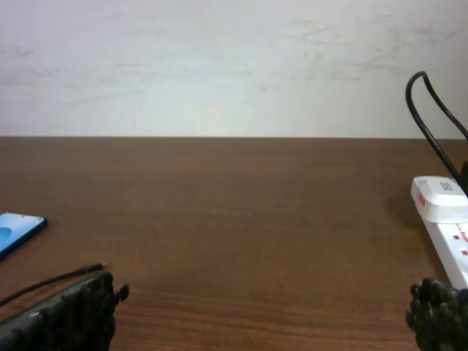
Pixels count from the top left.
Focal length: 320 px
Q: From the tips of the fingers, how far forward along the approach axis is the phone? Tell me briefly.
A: 24.7 cm more.
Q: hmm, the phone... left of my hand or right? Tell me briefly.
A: Left!
